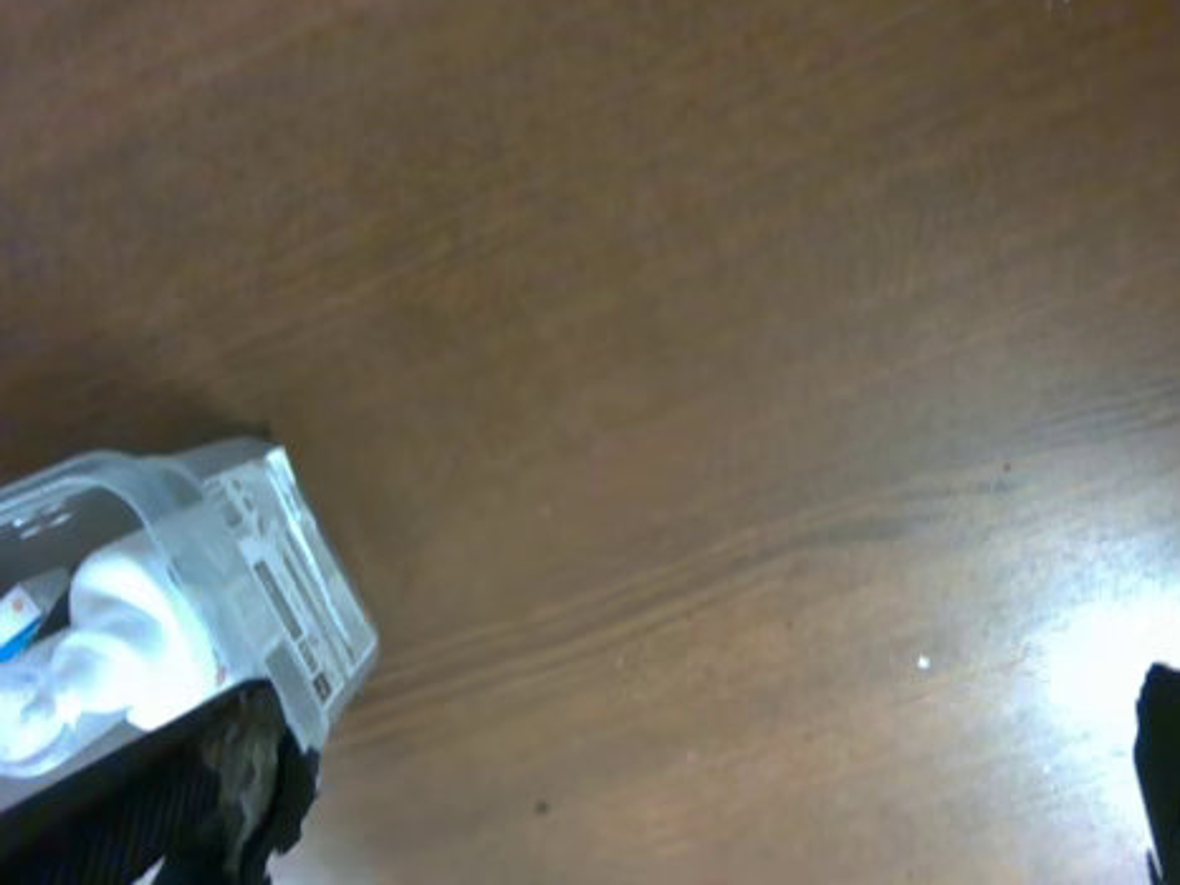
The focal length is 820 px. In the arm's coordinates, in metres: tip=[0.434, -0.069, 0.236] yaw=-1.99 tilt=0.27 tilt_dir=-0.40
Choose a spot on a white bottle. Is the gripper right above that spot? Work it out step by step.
White bottle: pixel (127, 666)
Spot straight below the gripper: (685, 415)
Gap right in the image ≈ -0.165 m
Gap up in the image ≈ -0.062 m
Image right, in the arm's axes = (cos(yaw), sin(yaw)) = (cos(-1.99), sin(-1.99)) = (-0.407, -0.913)
Image up, in the arm's axes = (-sin(yaw), cos(yaw)) = (0.913, -0.407)
Move = gap right × image right + gap up × image up = -0.165 × (-0.407, -0.913) + (-0.062) × (0.913, -0.407) = (0.011, 0.176) m
Goal = tip + move = (0.434, -0.069) + (0.011, 0.176) = (0.445, 0.107) m
Distance to move = √(0.011² + 0.176²) = 0.176 m
Lined up (within 0.02 m)? 0.176 ≥ 0.02, so no
